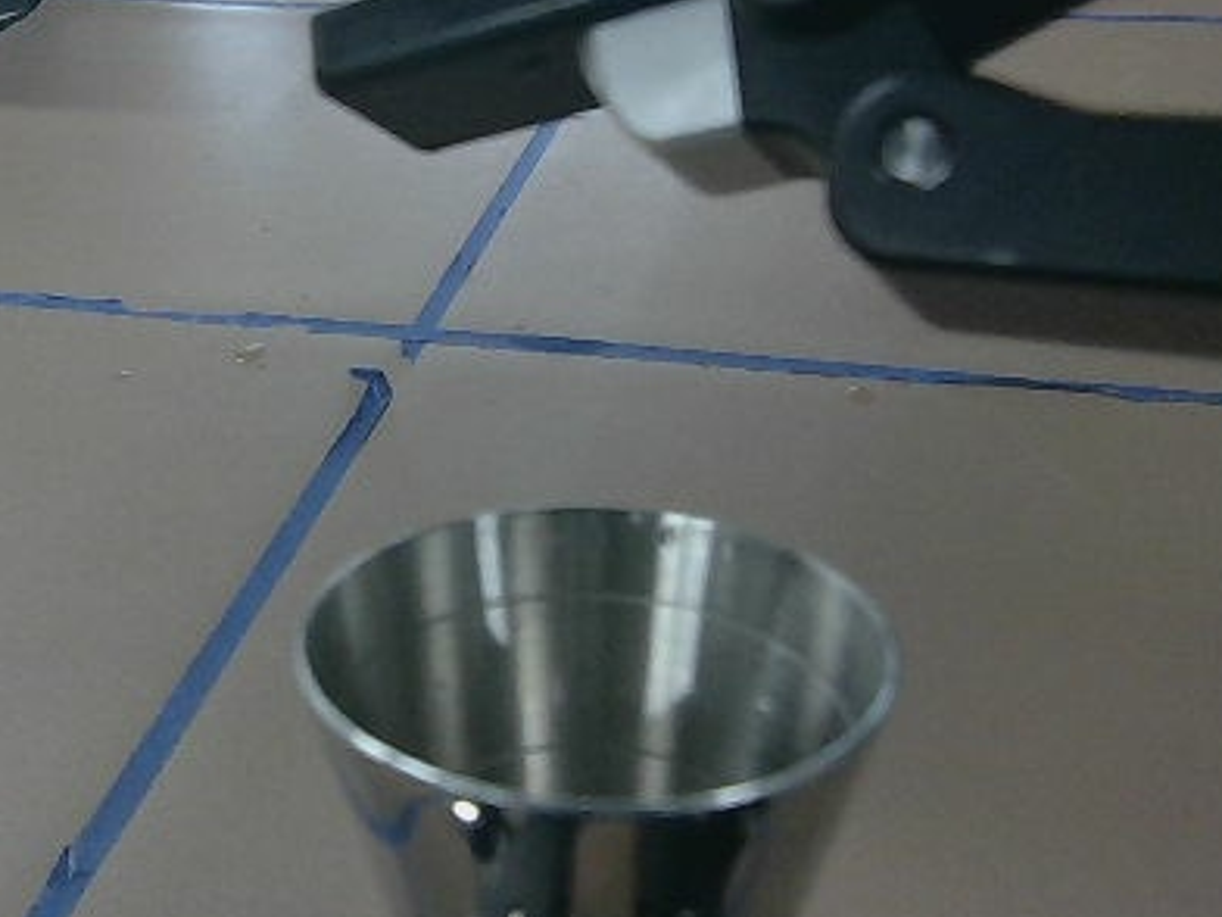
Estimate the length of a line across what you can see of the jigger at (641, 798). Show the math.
Physical size ~ 5.6 cm
Edge pixels: (347, 798), (840, 798)
Apparent size = 840 - 347 = 493 px
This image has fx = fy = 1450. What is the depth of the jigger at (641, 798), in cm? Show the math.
Distance = focal length * physical size / apparent size = 1450 * 5.6 / 493 = 16.5 cm
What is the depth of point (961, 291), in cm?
10.8
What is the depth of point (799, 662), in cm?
18.7
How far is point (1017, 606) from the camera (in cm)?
40.8
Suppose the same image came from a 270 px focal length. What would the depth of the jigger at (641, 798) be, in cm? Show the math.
Distance = focal length * physical size / apparent size = 270 * 5.6 / 493 = 3.1 cm
